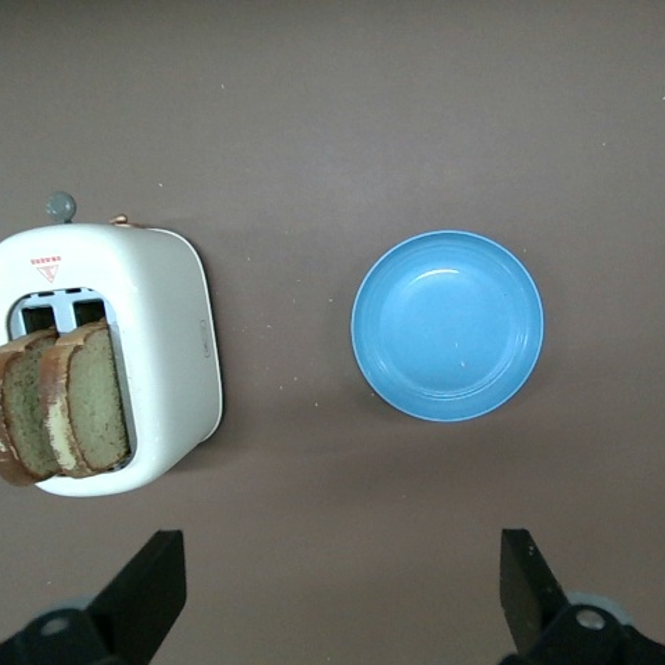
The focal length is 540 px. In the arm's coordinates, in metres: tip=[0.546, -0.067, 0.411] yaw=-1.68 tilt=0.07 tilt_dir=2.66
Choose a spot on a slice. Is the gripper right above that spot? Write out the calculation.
Slice: at (79, 394)
Going straight down, the gripper lands at: (379, 336)
Gap right in the image: about -0.206 m
Gap up in the image: about -0.006 m
Image right, in the arm's axes = (cos(yaw), sin(yaw)) = (cos(-1.68), sin(-1.68)) = (-0.109, -0.994)
Image up, in the arm's axes = (-sin(yaw), cos(yaw)) = (0.994, -0.109)
Move = gap right * image right + gap up * image up = -0.206 * (-0.109, -0.994) + (-0.006) * (0.994, -0.109) = (0.016, 0.205) m
Goal = tip + move = (0.546, -0.067) + (0.016, 0.205) = (0.562, 0.138) m
Distance to move = sqrt(0.016^2 + 0.205^2) = 0.206 m
Lined up (within 0.02 m)? 0.206 >= 0.02, so no
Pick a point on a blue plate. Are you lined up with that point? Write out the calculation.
Blue plate: at (446, 326)
Going straight down, the gripper lands at: (379, 336)
Gap right in the image: about 0.072 m
Gap up in the image: about 0.008 m
Image right, in the arm's axes = (cos(yaw), sin(yaw)) = (cos(-1.68), sin(-1.68)) = (-0.109, -0.994)
Image up, in the arm's axes = (-sin(yaw), cos(yaw)) = (0.994, -0.109)
Move = gap right * image right + gap up * image up = 0.072 * (-0.109, -0.994) + 0.008 * (0.994, -0.109) = (0.000, -0.072) m
Goal = tip + move = (0.546, -0.067) + (0.000, -0.072) = (0.546, -0.139) m
Distance to move = sqrt(0.000^2 + (-0.072)^2) = 0.072 m
Lined up (within 0.02 m)? 0.072 >= 0.02, so no
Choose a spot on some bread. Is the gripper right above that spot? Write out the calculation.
Bread: at (6, 374)
Going straight down, the gripper lands at: (379, 336)
Gap right in the image: about -0.253 m
Gap up in the image: about 0.010 m, ignoring height (the point only appears below the landing spot because of the viewpoint)
Image right, in the arm's axes = (cos(yaw), sin(yaw)) = (cos(-1.68), sin(-1.68)) = (-0.109, -0.994)
Image up, in the arm's axes = (-sin(yaw), cos(yaw)) = (0.994, -0.109)
Move = gap right * image right + gap up * image up = -0.253 * (-0.109, -0.994) + 0.010 * (0.994, -0.109) = (0.038, 0.250) m
Goal = tip + move = (0.546, -0.067) + (0.038, 0.250) = (0.584, 0.183) m
Distance to move = sqrt(0.038^2 + 0.250^2) = 0.253 m
Lined up (within 0.02 m)? 0.253 >= 0.02, so no
